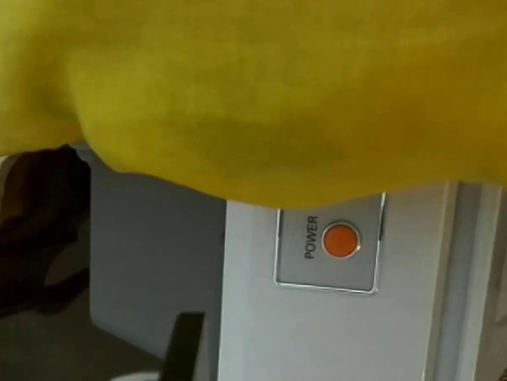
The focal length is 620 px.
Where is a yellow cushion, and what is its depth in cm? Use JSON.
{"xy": [348, 71], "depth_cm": 15.8}
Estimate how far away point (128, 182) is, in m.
0.361
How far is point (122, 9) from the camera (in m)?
0.182
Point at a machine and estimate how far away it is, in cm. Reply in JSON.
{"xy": [319, 357], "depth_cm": 30.1}
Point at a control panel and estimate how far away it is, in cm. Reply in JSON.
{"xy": [319, 273], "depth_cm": 28.9}
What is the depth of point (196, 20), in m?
0.170
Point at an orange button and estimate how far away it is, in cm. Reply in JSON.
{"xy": [340, 240], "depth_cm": 28.3}
